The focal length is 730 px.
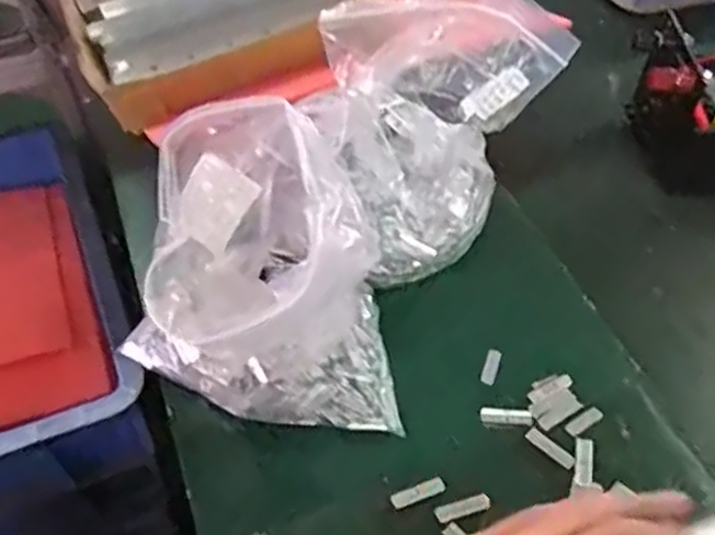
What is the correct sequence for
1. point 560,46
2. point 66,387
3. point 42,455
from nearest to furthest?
point 560,46 → point 42,455 → point 66,387

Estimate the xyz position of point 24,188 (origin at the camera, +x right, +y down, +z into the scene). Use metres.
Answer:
(-0.406, -0.097, 0.890)

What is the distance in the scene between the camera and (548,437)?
1.416 feet

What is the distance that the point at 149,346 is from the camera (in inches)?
18.32

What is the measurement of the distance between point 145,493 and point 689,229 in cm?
58.1

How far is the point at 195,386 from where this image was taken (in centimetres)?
43.6

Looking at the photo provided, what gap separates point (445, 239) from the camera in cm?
43.7

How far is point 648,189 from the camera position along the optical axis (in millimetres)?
577

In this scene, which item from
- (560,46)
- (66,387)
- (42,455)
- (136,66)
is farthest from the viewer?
(66,387)

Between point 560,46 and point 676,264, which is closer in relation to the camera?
point 560,46

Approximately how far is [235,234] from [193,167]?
49mm

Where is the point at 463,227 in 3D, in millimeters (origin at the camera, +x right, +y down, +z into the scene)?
(64, -24, 442)

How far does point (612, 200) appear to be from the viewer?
582 millimetres

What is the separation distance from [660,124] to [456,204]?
0.720ft

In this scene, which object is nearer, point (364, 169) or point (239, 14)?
point (364, 169)

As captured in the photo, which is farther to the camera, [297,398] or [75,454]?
[75,454]

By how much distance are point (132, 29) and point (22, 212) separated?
1.368 feet

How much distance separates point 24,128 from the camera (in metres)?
0.82

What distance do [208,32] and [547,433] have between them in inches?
15.34

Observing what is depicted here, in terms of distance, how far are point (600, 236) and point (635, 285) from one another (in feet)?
0.17

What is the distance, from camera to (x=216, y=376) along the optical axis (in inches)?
16.43

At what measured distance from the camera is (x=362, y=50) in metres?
0.42

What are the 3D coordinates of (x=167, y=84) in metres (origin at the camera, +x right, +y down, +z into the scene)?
(-0.134, -0.129, 0.513)
